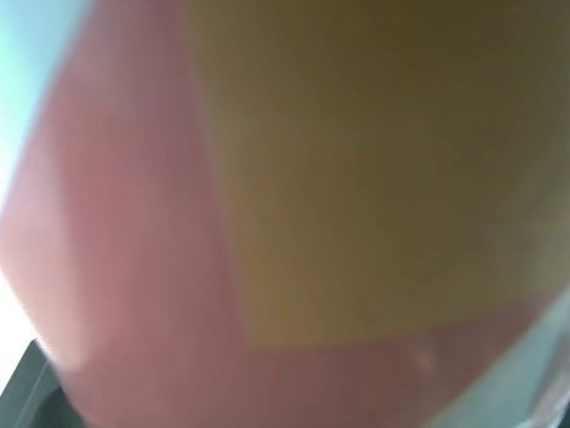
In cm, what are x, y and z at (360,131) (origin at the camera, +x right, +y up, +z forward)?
(0.7, 0.7, 4.2)

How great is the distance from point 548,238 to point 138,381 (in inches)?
1.97

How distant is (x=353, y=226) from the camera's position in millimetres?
46

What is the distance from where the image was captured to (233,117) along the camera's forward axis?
0.043 m

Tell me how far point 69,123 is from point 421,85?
3.4 centimetres

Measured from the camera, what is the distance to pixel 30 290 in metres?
0.061

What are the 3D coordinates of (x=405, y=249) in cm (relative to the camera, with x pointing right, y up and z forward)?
(1.2, -0.3, 4.7)

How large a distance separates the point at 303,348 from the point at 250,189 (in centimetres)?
1.8

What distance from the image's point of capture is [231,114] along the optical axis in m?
0.043

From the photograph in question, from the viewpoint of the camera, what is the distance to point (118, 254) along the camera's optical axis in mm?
51

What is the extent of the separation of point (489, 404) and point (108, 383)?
0.048 meters

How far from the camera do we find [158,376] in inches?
2.22

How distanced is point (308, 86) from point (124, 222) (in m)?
0.024

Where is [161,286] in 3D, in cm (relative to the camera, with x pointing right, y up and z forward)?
(-1.3, -0.8, 5.1)

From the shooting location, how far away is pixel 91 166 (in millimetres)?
48

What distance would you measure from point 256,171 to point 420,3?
2.0 cm

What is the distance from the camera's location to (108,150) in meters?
0.047

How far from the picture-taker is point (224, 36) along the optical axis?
0.041 metres
